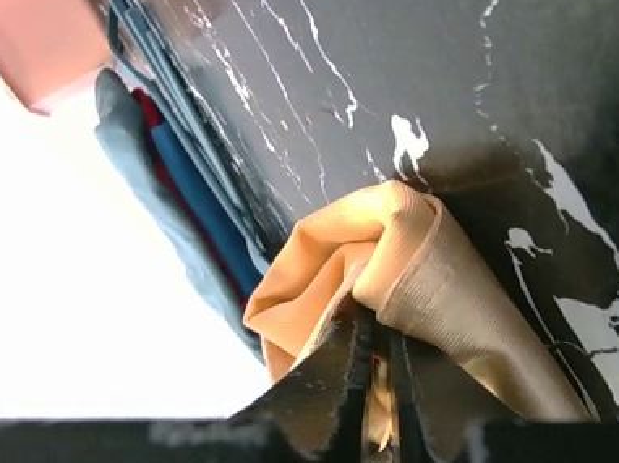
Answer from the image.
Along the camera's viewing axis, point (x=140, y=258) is 800 mm out.
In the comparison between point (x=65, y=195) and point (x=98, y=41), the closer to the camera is point (x=98, y=41).
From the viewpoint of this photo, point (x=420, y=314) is 108 mm away.
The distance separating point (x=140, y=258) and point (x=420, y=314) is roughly 727 mm.
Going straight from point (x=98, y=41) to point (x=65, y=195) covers 303 mm.
